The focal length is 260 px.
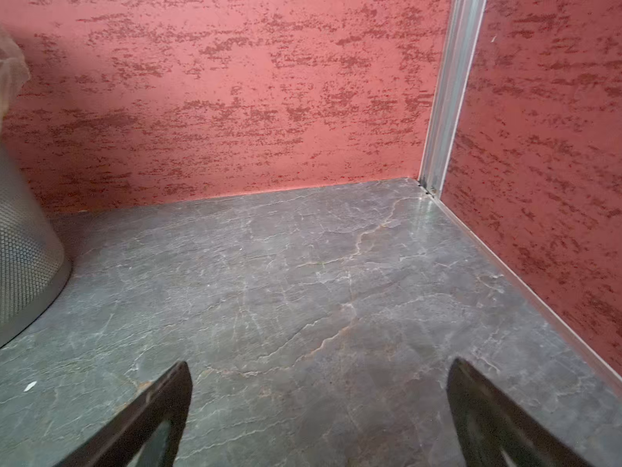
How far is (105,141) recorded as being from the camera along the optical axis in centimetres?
40.7

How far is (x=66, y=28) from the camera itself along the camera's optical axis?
32.8cm

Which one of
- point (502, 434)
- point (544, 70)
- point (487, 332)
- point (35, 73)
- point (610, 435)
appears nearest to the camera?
point (502, 434)

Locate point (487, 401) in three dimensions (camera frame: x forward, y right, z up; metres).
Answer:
(0.071, 0.048, -0.043)

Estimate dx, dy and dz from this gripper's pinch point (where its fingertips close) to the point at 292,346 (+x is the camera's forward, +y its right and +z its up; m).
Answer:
(0.138, -0.016, -0.044)

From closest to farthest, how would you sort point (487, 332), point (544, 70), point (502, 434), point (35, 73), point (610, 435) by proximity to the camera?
point (502, 434) → point (610, 435) → point (487, 332) → point (544, 70) → point (35, 73)

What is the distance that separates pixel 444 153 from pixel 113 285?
52.1 centimetres

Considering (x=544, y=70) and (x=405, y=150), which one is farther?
(x=405, y=150)

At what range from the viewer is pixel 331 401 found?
198 mm

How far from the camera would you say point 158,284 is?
30.0 centimetres

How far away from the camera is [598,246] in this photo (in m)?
0.25

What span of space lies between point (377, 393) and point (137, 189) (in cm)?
47.2

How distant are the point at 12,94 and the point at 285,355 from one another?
353mm

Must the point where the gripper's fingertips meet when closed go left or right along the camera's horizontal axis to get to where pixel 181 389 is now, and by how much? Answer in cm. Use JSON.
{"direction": "left", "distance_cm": 4.5}

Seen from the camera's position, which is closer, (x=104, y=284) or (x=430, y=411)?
(x=430, y=411)

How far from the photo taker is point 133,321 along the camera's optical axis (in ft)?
0.86

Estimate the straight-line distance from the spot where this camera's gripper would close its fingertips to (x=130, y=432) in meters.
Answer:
0.05

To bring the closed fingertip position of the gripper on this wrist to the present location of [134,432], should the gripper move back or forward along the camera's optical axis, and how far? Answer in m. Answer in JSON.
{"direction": "back", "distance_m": 0.025}

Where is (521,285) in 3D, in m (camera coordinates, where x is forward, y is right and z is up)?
(0.335, 0.273, -0.062)

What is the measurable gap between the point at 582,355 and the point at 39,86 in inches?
26.38

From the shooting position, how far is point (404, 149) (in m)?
0.48

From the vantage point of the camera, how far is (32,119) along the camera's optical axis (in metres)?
0.38

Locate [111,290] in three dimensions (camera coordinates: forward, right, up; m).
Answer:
(0.297, -0.221, -0.059)

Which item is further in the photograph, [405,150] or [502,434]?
[405,150]

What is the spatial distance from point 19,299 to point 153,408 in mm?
292

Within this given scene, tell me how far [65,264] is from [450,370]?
0.41m

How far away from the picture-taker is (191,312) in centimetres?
26.8
